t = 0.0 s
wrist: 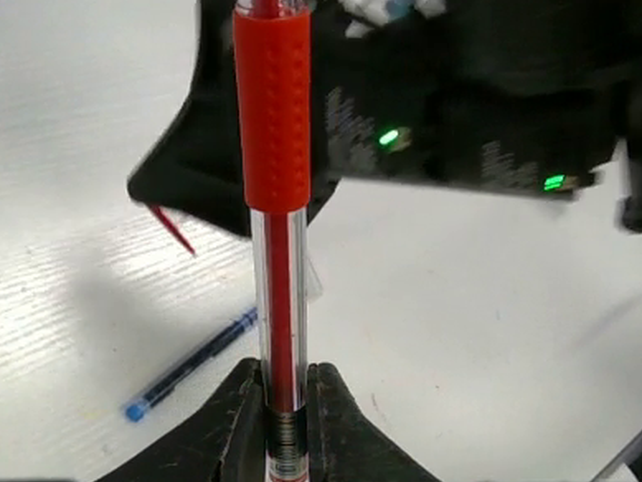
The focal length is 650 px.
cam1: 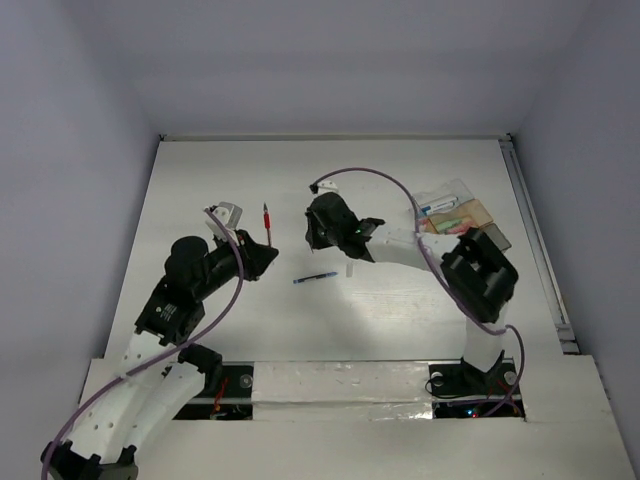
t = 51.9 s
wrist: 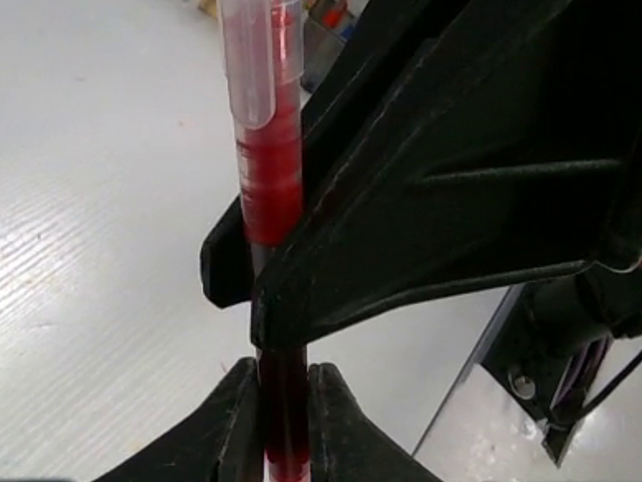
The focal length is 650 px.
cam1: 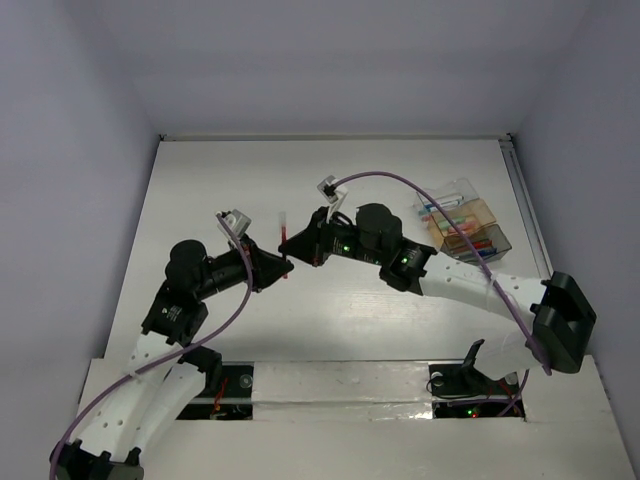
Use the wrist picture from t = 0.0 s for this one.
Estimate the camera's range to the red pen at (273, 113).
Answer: 0.094 m
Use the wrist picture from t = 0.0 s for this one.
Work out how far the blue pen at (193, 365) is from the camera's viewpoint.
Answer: 0.365 m
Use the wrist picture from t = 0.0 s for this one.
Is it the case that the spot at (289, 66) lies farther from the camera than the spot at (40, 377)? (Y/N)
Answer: N
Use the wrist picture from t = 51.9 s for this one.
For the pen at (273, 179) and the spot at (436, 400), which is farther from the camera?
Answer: the spot at (436, 400)
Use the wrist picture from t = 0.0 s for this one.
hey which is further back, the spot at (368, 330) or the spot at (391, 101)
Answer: the spot at (368, 330)
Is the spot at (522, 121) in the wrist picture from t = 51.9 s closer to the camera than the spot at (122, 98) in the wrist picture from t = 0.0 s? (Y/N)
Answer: Y
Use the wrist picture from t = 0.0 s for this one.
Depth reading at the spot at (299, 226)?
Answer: 0.107 m
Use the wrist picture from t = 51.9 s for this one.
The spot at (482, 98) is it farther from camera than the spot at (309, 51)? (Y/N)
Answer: N
